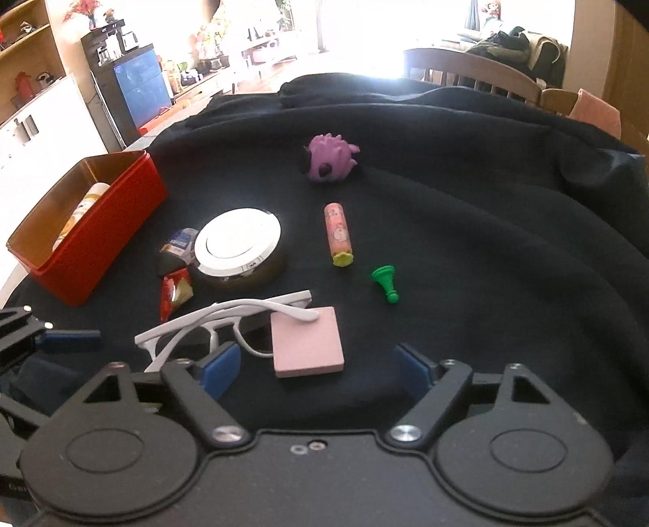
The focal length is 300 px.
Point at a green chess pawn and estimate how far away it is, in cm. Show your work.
Location: (384, 275)
Opposite edges: (382, 266), (387, 300)
Span in pixels = √((387 − 382)² + (300 − 266)²) = 34 px
Real span ≈ 2.4 cm
Distance from the camera = focal length × real span / span in pixels = 300 × 2.4 / 34 = 21.2 cm
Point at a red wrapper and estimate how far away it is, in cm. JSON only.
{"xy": [177, 284], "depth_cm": 21.7}
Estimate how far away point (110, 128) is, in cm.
166.2
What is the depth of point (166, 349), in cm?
17.7
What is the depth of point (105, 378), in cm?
7.0
